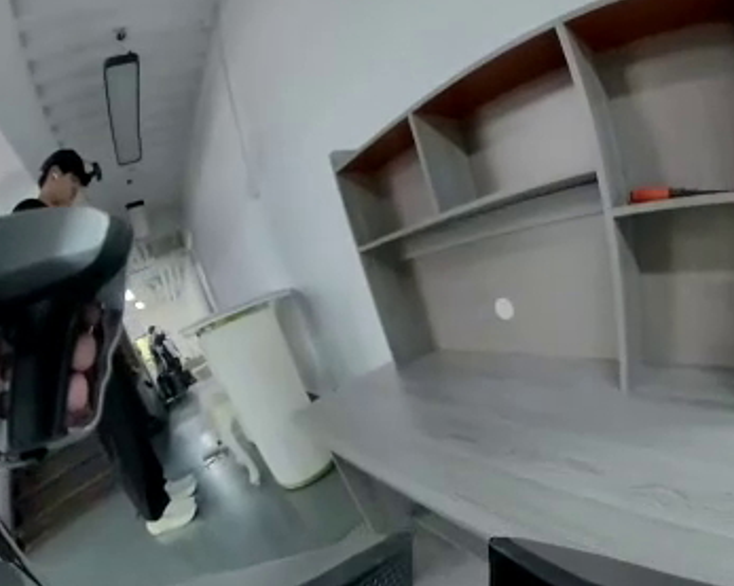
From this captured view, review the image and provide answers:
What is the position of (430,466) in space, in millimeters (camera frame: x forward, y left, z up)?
(372, -77, -227)

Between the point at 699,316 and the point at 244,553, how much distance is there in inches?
54.65

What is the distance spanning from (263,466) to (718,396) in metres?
1.688

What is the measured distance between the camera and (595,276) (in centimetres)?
48.3

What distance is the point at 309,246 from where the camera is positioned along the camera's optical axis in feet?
4.552

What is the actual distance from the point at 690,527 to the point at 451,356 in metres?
0.683

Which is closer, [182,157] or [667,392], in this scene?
[667,392]

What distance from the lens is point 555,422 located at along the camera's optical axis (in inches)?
14.19

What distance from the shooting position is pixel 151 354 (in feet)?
14.376

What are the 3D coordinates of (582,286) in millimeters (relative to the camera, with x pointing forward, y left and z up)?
(508, -389, 30)

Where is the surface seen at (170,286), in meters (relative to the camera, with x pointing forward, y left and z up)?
(4.777, 2.964, 0.204)

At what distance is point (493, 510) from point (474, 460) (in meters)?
0.098

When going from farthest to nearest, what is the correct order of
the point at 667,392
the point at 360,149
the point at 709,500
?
the point at 360,149 → the point at 667,392 → the point at 709,500

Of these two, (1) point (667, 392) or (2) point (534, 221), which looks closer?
(1) point (667, 392)

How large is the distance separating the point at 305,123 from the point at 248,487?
148.8cm

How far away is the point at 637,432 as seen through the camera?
266 mm

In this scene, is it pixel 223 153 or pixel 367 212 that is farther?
pixel 223 153

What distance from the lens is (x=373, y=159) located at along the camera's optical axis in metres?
0.806

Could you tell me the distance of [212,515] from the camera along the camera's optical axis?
1.150 m

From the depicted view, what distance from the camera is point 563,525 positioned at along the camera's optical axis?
7.72 inches

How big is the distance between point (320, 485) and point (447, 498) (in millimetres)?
991

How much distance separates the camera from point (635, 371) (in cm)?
37.3

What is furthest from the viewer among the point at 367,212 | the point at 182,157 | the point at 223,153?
the point at 182,157
